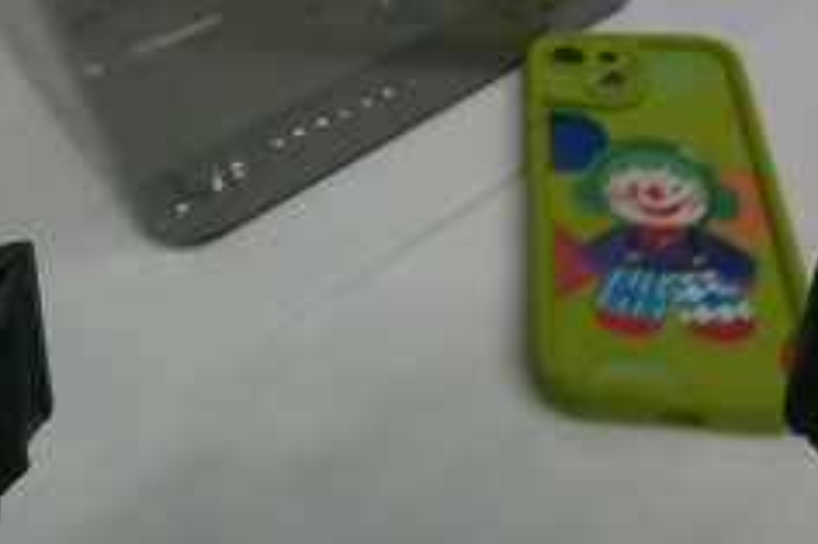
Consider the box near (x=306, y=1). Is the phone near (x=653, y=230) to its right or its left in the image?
right
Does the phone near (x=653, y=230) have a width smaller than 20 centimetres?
yes
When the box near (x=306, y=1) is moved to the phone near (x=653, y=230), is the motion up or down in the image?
down
